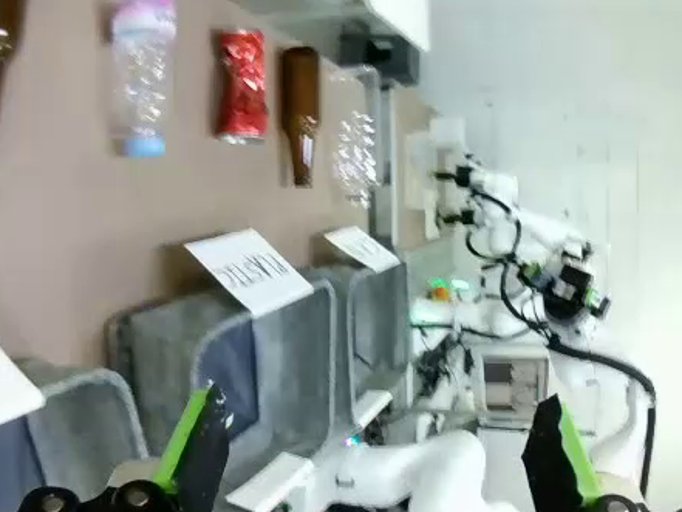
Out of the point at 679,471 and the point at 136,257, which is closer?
the point at 136,257

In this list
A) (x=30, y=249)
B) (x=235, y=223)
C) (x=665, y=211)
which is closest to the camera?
(x=30, y=249)

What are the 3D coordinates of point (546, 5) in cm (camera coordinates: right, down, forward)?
(117.8, -146.8, 287.7)

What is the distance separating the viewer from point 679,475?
2.805 metres

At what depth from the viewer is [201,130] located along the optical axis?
633 mm

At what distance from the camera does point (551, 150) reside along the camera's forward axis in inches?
117.68

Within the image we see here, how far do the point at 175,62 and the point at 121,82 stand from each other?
0.361ft

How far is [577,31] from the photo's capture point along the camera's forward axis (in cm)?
283.5

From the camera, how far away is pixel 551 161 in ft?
9.825

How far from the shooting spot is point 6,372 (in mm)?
282

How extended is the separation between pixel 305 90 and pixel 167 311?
46.8 centimetres

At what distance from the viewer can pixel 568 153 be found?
295.4 centimetres

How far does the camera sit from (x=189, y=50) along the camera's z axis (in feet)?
2.032

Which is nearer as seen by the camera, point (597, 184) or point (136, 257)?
point (136, 257)

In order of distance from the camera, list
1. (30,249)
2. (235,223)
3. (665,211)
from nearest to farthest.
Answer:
(30,249)
(235,223)
(665,211)

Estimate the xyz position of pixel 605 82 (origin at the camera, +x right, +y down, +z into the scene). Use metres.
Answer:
(1.485, -1.000, 2.825)

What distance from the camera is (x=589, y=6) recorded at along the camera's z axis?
9.124 feet

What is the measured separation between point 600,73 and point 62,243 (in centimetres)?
311.9

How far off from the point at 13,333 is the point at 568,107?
311.6 centimetres

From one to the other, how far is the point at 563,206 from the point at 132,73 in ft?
9.482

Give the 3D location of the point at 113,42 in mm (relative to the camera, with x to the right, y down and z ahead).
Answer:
(-220, -210, 488)

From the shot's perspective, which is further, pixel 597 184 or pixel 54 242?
pixel 597 184

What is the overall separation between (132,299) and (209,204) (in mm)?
172
